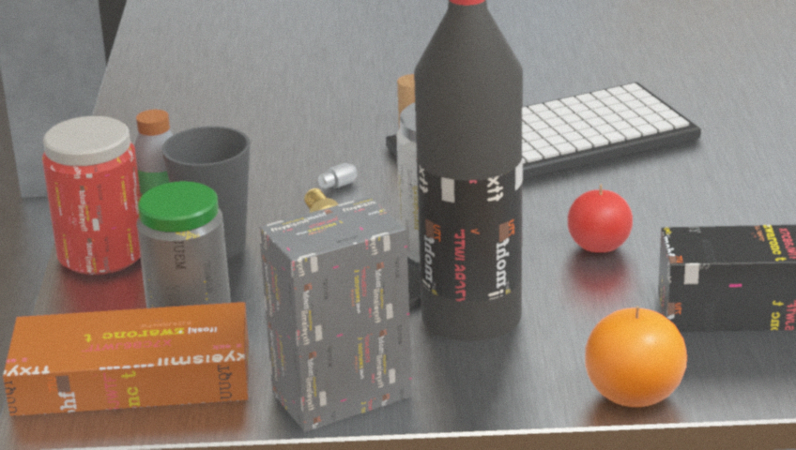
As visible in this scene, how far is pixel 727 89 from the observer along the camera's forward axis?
1871 millimetres

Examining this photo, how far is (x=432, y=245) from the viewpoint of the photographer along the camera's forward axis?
4.651 feet

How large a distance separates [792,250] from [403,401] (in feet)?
1.163

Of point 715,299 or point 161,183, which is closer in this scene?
point 715,299

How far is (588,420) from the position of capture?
4.404 feet

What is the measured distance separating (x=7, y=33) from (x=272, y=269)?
208.1 centimetres

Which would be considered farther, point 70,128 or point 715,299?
point 70,128

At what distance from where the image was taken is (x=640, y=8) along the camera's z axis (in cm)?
208.2

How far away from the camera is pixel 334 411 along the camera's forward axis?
1.345m

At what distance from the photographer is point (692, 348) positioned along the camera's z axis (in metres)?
1.427

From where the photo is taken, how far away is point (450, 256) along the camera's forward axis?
1411 mm

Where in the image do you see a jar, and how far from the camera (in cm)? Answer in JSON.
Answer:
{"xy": [182, 246], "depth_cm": 142.7}

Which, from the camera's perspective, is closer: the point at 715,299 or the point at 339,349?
the point at 339,349

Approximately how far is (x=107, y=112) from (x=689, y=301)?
29.18 inches

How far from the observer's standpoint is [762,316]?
144.0 cm

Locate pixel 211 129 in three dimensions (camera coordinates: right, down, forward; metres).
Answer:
(-0.174, -0.089, 1.586)

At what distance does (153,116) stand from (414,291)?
30.1cm

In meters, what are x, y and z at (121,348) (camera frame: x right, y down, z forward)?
(-0.225, 0.100, 1.381)
